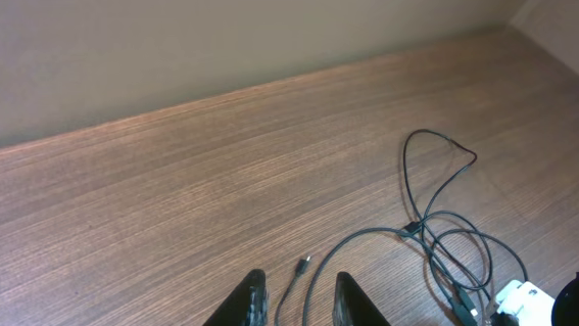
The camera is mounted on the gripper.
Point (103, 239): less than 51 centimeters from camera? Yes or no?
Yes.
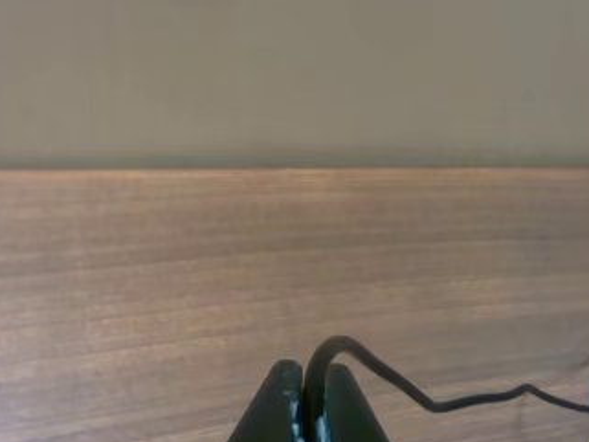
Point (202, 94): less than 130 centimeters from camera? Yes or no?
Yes.
